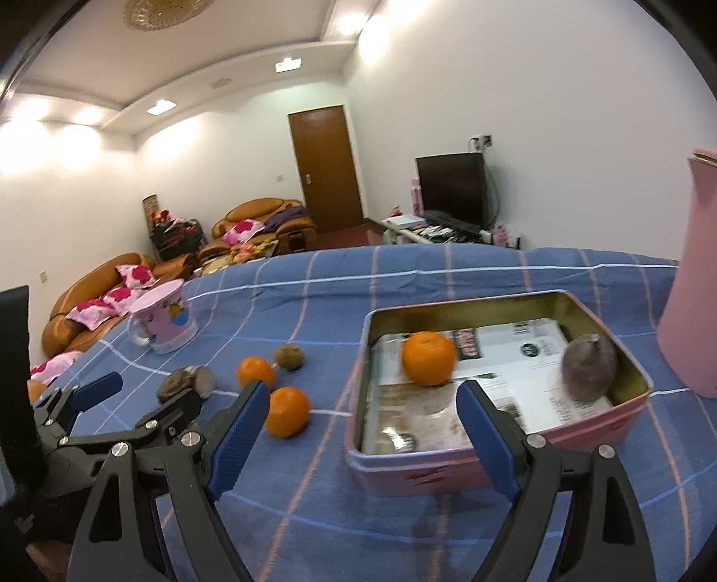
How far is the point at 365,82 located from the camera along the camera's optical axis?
259.1 cm

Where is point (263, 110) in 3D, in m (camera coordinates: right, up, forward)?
(-1.502, 3.050, 3.231)

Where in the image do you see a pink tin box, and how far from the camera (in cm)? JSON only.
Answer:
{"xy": [455, 474], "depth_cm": 12.0}

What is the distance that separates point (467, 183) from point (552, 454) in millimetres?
1636

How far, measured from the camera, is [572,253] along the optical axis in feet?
0.841

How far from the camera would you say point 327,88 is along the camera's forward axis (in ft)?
10.855

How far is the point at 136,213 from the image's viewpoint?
2995 millimetres

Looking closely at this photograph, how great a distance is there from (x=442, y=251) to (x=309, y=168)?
4176 millimetres

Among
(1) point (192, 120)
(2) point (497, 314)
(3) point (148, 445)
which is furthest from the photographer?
(1) point (192, 120)

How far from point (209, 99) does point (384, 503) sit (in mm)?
4980

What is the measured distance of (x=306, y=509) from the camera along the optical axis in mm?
133

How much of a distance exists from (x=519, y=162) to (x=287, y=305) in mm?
1393

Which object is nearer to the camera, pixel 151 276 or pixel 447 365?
pixel 447 365

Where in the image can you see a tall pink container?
(694, 286)

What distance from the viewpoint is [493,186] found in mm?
1365

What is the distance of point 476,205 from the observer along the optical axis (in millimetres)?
1397

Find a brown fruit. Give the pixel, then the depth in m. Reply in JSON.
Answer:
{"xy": [589, 366], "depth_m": 0.138}

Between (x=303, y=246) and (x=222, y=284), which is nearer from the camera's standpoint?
(x=222, y=284)

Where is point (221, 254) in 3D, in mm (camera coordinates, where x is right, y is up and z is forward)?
(-1666, 639, 2944)

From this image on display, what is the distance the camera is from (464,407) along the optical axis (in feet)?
0.334
